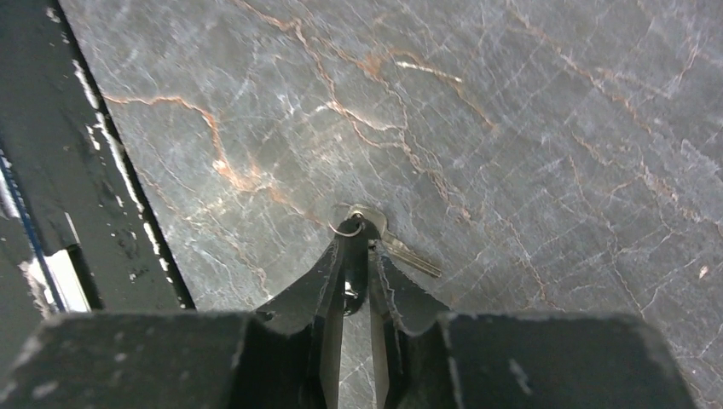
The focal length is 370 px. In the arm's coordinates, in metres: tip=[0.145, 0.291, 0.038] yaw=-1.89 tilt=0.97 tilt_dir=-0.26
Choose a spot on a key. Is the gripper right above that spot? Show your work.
Key: pixel (380, 221)
Spot straight below the gripper: (361, 245)
Offset right in the image ≈ 0.010 m
Offset up in the image ≈ 0.012 m
Image right, in the arm's axes = (cos(yaw), sin(yaw)) = (cos(-1.89), sin(-1.89)) = (-0.314, -0.949)
Image up, in the arm's axes = (-sin(yaw), cos(yaw)) = (0.949, -0.314)
Move = offset right * image right + offset up * image up = 0.010 * (-0.314, -0.949) + 0.012 * (0.949, -0.314) = (0.008, -0.013) m
Target = tip + move = (0.145, 0.291) + (0.008, -0.013) = (0.153, 0.278) m
Distance to move = sqrt(0.008^2 + (-0.013)^2) = 0.015 m
Lined up (within 0.02 m)? 0.015 < 0.02, so yes
